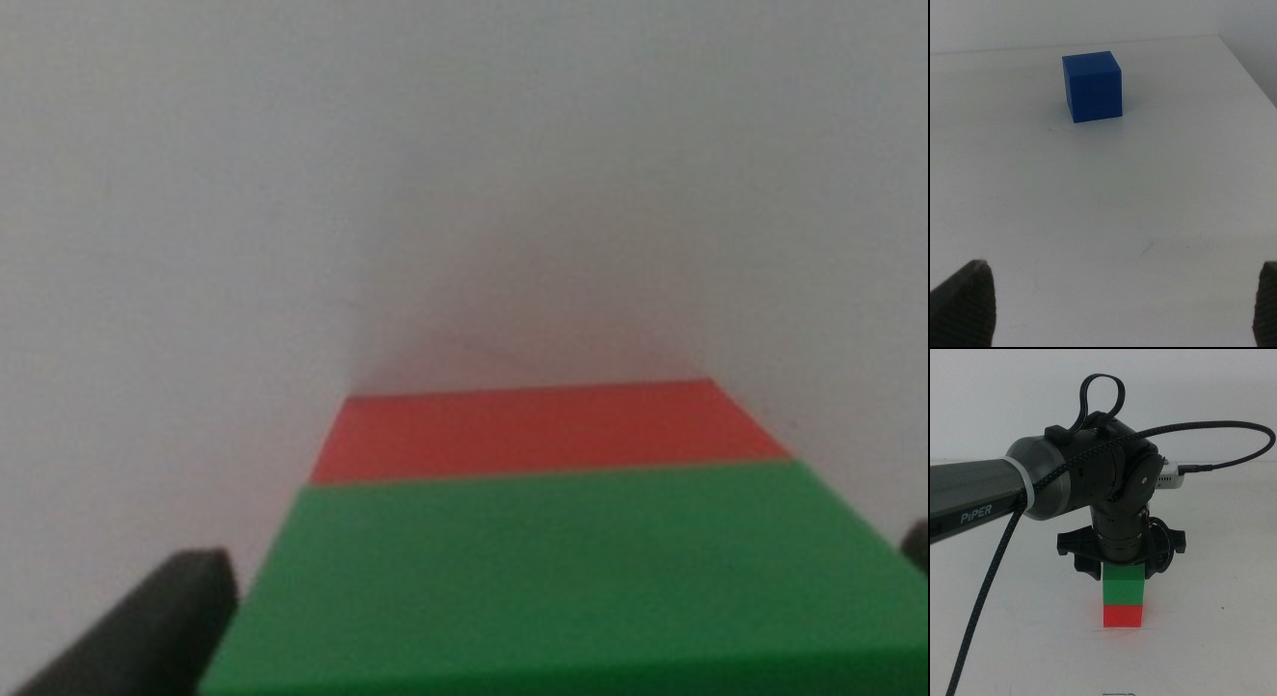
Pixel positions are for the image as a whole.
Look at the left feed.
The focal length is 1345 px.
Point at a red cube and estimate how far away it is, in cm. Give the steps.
Pixel: (546, 429)
Opposite edges: (329, 441), (754, 420)
Size in the image = √((754 - 329)² + (441 - 420)²) = 426 px
Physical size ≈ 5.0 cm
Distance from the camera = focal length × physical size / size in the image = 1345 × 5.0 / 426 = 15.8 cm
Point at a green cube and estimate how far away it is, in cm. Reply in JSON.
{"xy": [590, 649], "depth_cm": 9.0}
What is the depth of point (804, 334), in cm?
17.6
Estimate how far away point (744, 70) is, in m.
0.170
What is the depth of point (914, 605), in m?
0.098
